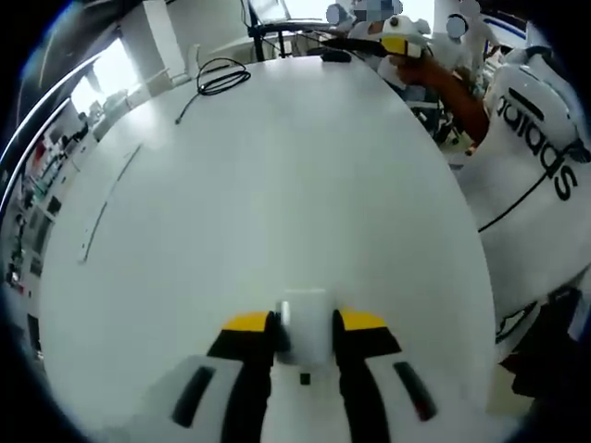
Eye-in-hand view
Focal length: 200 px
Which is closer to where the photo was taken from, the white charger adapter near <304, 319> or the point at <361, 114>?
white charger adapter near <304, 319>
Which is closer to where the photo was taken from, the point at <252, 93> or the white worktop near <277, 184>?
white worktop near <277, 184>
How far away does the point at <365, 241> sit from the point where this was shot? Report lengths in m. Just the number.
0.160
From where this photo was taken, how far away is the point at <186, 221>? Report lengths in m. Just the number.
0.194
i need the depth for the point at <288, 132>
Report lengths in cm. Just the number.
25.1
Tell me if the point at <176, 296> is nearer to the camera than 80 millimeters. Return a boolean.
False
